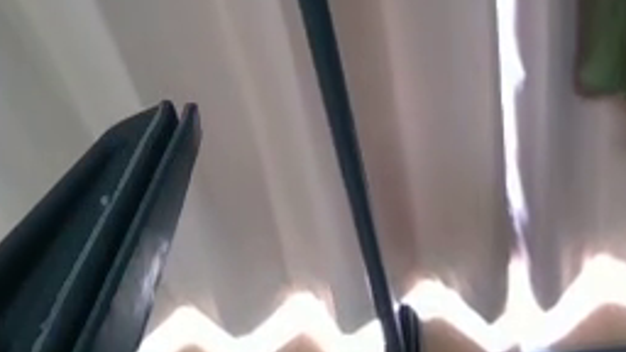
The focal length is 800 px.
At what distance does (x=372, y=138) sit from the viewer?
1005 mm

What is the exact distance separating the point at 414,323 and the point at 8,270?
1.137m

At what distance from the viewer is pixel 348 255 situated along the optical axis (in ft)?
3.718

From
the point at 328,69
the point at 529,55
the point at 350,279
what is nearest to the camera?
the point at 328,69

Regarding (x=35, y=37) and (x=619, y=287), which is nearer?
(x=35, y=37)

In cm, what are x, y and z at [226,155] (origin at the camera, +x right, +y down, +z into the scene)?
(-10.6, -2.6, 102.3)

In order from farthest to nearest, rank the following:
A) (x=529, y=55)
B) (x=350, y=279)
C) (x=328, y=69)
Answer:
(x=350, y=279)
(x=529, y=55)
(x=328, y=69)

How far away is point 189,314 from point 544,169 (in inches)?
24.86

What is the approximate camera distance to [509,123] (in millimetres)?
915

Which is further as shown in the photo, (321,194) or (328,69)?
(321,194)

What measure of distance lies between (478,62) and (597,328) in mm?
520

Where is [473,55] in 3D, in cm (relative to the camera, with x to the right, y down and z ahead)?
(17.3, -13.1, 85.2)

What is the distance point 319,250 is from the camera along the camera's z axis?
3.762 ft

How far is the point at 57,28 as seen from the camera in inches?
34.56

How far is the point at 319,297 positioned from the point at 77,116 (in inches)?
18.01

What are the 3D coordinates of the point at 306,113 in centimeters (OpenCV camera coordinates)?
(-0.5, -7.1, 92.7)

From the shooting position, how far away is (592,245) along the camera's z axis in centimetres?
114.0

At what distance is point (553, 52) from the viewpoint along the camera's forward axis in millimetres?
833

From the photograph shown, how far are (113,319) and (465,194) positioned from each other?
3.121 feet

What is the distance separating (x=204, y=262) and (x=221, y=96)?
1.005ft

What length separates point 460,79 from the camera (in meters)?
0.889

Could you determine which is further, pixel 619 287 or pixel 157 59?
pixel 619 287

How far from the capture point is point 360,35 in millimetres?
894
